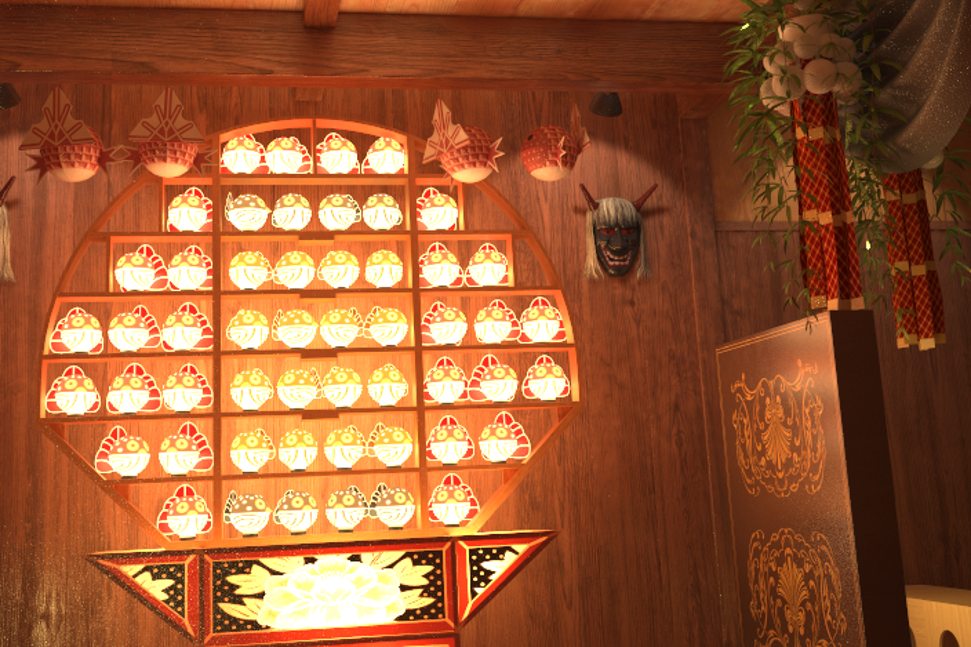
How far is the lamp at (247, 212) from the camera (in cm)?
456.2
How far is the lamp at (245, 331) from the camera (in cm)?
445.7
